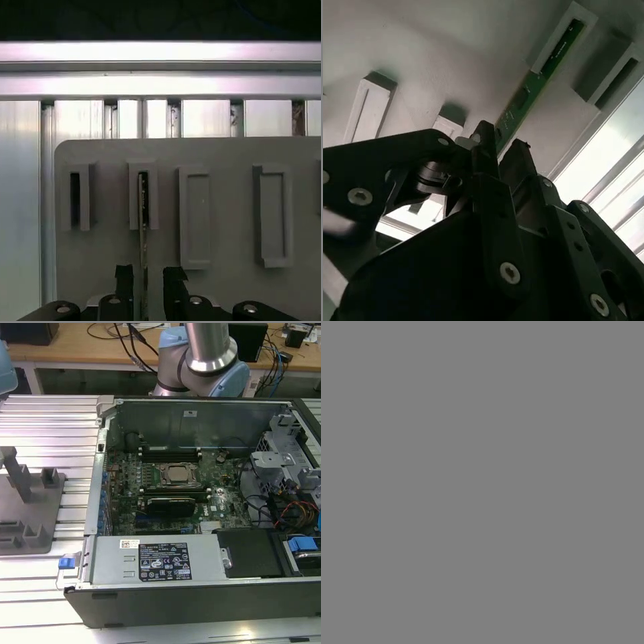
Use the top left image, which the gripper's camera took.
Input: The spot at pixel (60, 4) nearer to the lens than the grey tray at (232, 201)? Yes or no?
Output: No.
Input: Determine whether the spot at pixel (268, 256) is located at a distance greater than 40cm from the camera. Yes or no?
Output: No.
Input: Give me the range from the camera to the fixture plate at (229, 151). Use cm.
Output: 18.8cm.
Input: Which is farther away in this picture, the spot at pixel (73, 234) or the spot at pixel (305, 1)?
Output: The spot at pixel (305, 1).
Input: Estimate the distance between the camera and the spot at pixel (195, 138). Use cm.
Output: 18.7cm.
